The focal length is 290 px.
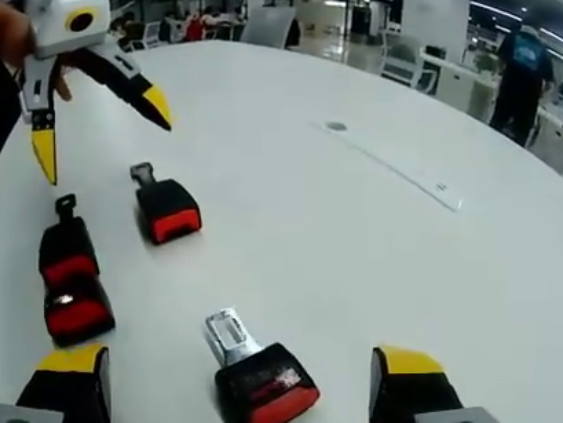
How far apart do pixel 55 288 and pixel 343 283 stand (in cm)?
22.9

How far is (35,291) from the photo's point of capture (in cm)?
18.0

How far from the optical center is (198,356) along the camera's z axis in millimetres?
171

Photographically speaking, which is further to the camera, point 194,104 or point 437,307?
point 194,104

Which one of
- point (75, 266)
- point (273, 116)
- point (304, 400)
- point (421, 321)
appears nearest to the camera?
point (304, 400)

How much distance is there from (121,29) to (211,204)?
15.304ft

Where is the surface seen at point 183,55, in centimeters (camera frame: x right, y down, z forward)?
(-40.6, -70.7, 112.3)

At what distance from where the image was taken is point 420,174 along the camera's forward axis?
1.350ft

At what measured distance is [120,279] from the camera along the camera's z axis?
8.30 inches

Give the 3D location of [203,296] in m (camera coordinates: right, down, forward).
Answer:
(-0.059, 0.066, 0.211)

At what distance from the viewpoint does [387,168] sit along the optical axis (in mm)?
412

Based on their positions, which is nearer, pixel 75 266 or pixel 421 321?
pixel 75 266

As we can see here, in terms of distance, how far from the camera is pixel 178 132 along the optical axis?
0.449 meters

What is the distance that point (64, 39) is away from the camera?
0.554 feet

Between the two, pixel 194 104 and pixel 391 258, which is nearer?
pixel 391 258

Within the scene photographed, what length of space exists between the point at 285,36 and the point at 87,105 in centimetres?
126.4

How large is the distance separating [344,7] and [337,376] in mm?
6518

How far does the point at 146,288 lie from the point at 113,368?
73 mm

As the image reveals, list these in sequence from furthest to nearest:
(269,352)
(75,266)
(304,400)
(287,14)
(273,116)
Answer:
(287,14) → (273,116) → (75,266) → (269,352) → (304,400)

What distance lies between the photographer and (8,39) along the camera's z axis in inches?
6.00

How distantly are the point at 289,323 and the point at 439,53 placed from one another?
4096mm

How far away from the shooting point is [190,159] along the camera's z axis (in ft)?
1.238

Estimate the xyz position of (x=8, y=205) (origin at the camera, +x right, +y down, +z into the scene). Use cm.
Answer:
(-36.0, -1.3, 26.3)
